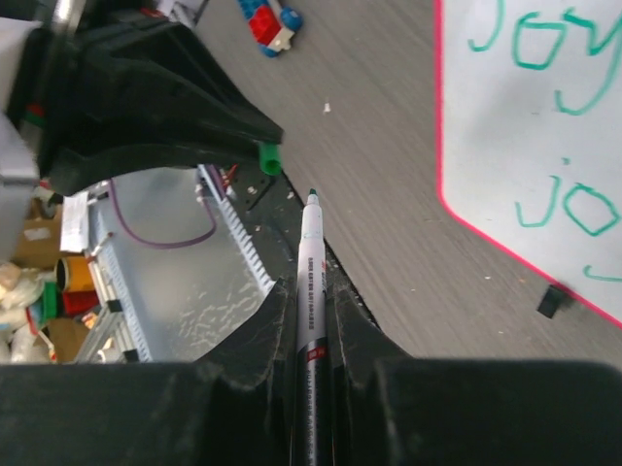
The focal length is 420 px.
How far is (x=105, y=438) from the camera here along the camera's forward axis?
0.106 feet

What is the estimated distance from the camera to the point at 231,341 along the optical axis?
9.2cm

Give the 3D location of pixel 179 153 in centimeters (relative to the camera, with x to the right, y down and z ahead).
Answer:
(-6.5, -3.9, 20.9)

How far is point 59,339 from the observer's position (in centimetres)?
278.0

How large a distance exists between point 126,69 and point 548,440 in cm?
16.0

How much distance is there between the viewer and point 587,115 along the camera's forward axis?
0.212 m

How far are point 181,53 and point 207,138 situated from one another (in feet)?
0.136

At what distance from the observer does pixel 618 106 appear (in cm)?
19.6

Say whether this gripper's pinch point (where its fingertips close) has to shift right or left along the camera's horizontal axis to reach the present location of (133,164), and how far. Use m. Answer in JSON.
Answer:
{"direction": "left", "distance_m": 0.081}

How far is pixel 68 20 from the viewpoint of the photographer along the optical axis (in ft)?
0.459

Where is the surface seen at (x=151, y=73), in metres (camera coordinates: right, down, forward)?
(-0.061, -0.061, 0.161)

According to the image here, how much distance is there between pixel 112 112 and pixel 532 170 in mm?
241

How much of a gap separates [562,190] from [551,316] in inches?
4.50

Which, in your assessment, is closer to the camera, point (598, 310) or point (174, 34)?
point (174, 34)

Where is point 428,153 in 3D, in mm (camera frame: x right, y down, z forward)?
(117, -79, 417)

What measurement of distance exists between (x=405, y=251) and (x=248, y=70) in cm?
35.7

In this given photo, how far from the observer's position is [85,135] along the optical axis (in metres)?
0.166

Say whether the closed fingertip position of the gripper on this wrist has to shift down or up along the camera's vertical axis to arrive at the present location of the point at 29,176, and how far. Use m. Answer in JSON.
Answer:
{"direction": "up", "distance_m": 0.035}

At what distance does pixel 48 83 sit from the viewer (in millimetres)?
147

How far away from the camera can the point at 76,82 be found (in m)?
0.144

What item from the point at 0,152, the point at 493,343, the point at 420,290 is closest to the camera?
the point at 0,152

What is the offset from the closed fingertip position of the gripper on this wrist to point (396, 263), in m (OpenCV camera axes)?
(0.089, 0.013, 0.294)

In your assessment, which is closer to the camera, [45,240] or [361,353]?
[361,353]

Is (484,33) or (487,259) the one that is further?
(487,259)

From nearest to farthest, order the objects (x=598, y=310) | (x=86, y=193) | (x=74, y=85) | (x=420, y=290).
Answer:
(x=74, y=85) → (x=598, y=310) → (x=420, y=290) → (x=86, y=193)

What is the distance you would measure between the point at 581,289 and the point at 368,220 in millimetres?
221

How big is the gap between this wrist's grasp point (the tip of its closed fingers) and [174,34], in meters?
0.143
